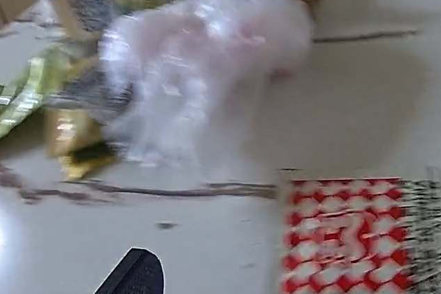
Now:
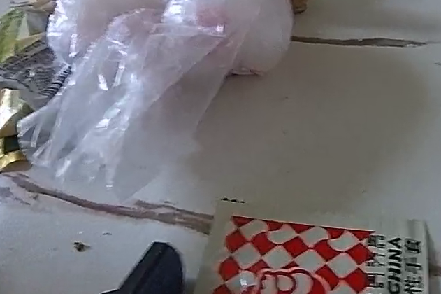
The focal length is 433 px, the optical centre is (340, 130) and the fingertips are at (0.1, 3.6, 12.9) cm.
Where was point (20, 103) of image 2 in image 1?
[86, 119]
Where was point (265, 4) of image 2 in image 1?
[289, 14]
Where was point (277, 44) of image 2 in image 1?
[302, 46]
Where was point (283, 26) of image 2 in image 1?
[305, 31]
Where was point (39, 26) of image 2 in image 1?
[78, 55]
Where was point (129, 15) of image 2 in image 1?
[178, 35]
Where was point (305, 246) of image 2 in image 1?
[352, 194]
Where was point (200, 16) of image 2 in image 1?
[242, 30]
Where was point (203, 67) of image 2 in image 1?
[253, 70]
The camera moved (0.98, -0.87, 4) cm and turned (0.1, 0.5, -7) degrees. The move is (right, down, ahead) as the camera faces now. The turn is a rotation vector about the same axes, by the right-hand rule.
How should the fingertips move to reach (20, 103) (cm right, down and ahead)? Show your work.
In image 1: (86, 119)
Lens distortion: too large to triangulate
Depth ~ 14.8 cm
Right of the camera ~ -13.7 cm
Down from the camera ~ -1.1 cm
Offset = (right, down, depth) - fingertips = (-13.7, -1.1, 14.8) - (0.1, 3.6, 12.9) = (-13.8, -4.7, 1.9) cm
Between the fingers? no
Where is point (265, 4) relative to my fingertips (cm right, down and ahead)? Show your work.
In image 1: (289, 14)
Lens distortion: small
With the camera's turn undone = (289, 14) rotated by (-0.1, -0.5, 7) degrees = (300, 9)
Parallax in x = 300 - 265 = 35 px
Pixels from centre = 300 - 340 = -40 px
Depth = (focal length * move right - pixels from centre * move ahead) / parallax = (433 * 0.98 - (-40) * 4) / 35 = (424.34 - (-160)) / 35 = 584.34 / 35 = 16.7 cm
Right of the camera ~ -3.0 cm
Down from the camera ~ -5.1 cm
Offset = (right, down, depth) - fingertips = (-3.0, -5.1, 16.7) - (0.1, 3.6, 12.9) = (-3.1, -8.7, 3.8) cm
Between the fingers? no
